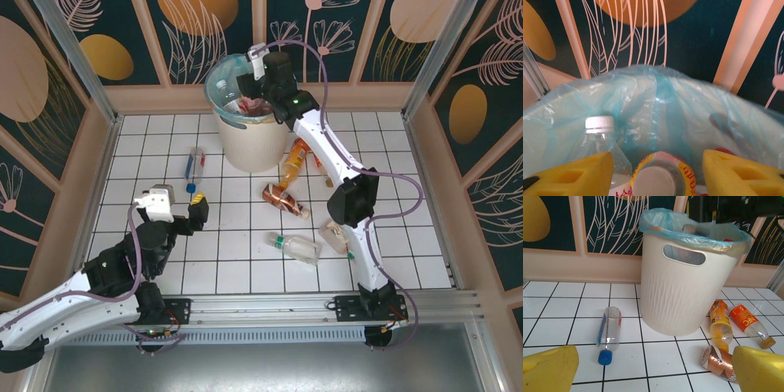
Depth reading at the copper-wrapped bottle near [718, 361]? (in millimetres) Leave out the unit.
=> 374
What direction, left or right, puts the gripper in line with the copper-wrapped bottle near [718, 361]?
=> right
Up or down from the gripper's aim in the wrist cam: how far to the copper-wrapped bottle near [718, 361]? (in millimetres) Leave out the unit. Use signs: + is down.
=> 233
